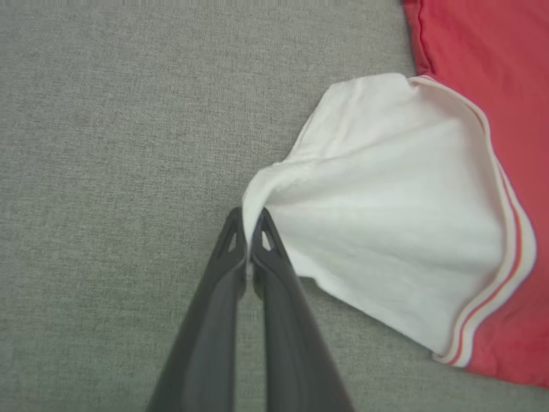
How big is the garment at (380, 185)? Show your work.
Actual size ≈ 12.3 cm
Opposite edges: (301, 132), (521, 279)
Size in pixels = √((521 - 301)² + (279 - 132)²) = 265 px
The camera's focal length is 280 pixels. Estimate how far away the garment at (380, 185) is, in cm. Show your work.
Distance from the camera = focal length × actual size / size in pixels = 280 × 12.3 / 265 = 13.0 cm
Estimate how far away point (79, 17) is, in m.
0.162
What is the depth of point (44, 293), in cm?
11.6
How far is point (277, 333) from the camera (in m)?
0.063
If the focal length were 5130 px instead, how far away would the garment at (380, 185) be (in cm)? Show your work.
Distance from the camera = focal length × actual size / size in pixels = 5130 × 12.3 / 265 = 238.1 cm
